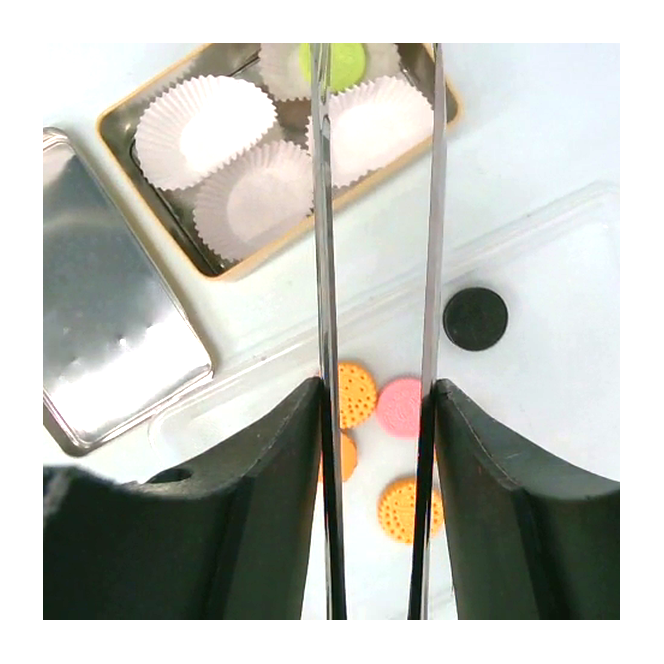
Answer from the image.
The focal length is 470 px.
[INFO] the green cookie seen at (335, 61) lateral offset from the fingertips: Left: 2.9 centimetres
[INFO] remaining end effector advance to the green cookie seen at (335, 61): 25.3 centimetres
